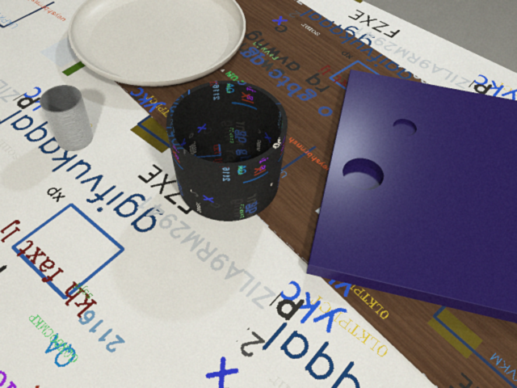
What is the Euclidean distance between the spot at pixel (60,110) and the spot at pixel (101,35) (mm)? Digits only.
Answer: 120
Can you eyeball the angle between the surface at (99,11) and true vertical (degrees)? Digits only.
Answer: 63
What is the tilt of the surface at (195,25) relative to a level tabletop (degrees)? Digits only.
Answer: 0
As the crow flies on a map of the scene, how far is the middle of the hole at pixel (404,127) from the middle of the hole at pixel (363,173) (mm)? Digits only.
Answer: 65
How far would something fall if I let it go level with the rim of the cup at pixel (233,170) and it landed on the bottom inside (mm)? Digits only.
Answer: 62
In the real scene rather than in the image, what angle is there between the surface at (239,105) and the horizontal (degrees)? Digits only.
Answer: 88
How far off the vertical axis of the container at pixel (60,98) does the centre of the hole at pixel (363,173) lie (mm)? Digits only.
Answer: 234
